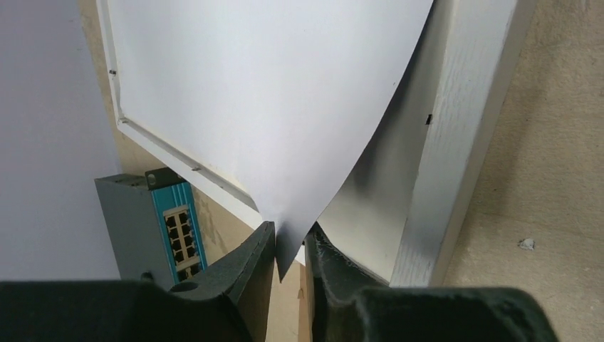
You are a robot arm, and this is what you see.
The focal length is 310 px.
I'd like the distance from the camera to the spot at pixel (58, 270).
20.0 inches.
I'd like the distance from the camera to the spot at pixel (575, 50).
4.1 inches.
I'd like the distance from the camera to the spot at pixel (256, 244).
4.2 inches.
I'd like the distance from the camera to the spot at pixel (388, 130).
5.8 inches.
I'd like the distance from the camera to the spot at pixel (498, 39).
3.8 inches.
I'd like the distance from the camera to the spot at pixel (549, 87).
4.4 inches.
